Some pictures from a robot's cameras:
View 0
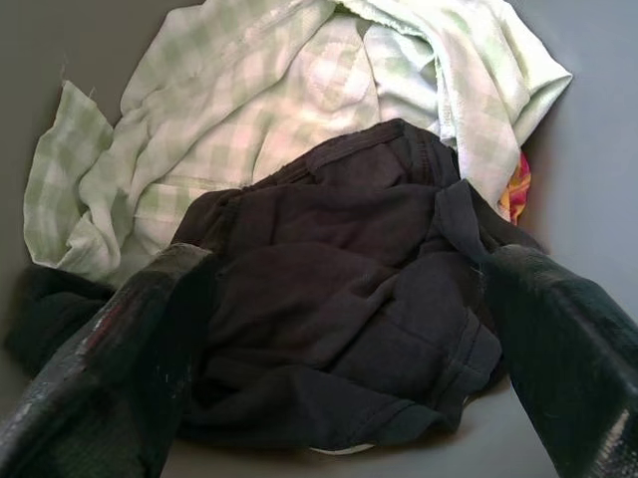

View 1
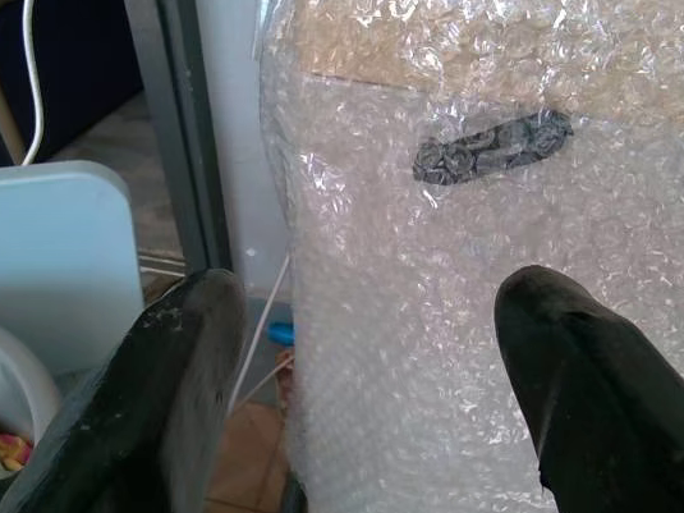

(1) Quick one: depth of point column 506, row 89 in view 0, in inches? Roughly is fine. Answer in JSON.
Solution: {"value_in": 7}
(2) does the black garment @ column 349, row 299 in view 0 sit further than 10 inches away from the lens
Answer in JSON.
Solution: {"value": false}
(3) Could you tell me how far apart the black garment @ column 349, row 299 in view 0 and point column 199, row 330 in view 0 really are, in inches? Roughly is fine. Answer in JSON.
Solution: {"value_in": 4}
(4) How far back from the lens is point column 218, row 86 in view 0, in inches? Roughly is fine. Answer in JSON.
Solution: {"value_in": 9}
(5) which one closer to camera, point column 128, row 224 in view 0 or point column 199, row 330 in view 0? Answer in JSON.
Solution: {"value": "point column 199, row 330 in view 0"}
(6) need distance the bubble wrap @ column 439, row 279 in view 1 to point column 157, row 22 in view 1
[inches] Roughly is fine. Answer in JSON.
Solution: {"value_in": 28}
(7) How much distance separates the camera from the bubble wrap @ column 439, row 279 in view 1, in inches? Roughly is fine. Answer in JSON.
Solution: {"value_in": 8}
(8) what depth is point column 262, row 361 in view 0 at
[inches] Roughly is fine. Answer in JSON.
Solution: {"value_in": 7}
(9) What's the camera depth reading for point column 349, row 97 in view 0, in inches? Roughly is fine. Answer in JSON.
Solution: {"value_in": 8}
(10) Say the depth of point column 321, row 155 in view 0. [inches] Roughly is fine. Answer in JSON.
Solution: {"value_in": 8}
